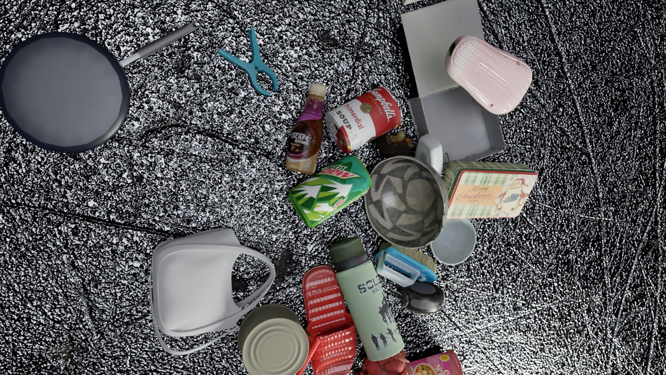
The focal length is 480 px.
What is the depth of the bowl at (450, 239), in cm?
100.5
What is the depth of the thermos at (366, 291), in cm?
92.7
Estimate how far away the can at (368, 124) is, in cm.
90.1
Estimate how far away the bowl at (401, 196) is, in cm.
92.4
